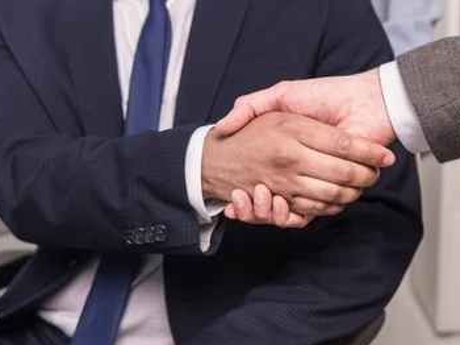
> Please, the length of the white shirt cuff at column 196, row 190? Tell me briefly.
The estimate for the length of the white shirt cuff at column 196, row 190 is 112mm.
